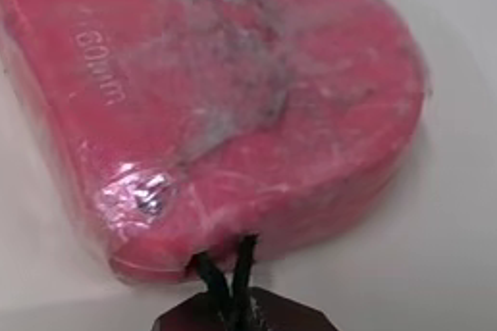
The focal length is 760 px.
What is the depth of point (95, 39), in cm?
10.4
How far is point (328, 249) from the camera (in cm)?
10.1
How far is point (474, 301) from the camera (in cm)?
10.2
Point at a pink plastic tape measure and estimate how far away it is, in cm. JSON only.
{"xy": [210, 87], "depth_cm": 10.0}
